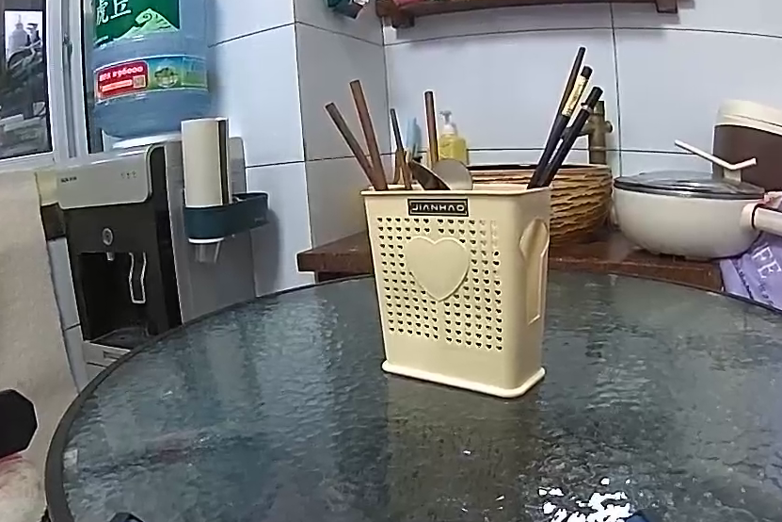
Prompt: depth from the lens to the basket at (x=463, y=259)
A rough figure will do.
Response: 42cm.

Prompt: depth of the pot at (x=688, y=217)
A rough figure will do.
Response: 81cm.

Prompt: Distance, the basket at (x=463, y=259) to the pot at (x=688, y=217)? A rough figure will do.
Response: 60cm.

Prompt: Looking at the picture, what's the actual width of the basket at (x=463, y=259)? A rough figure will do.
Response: 14cm.

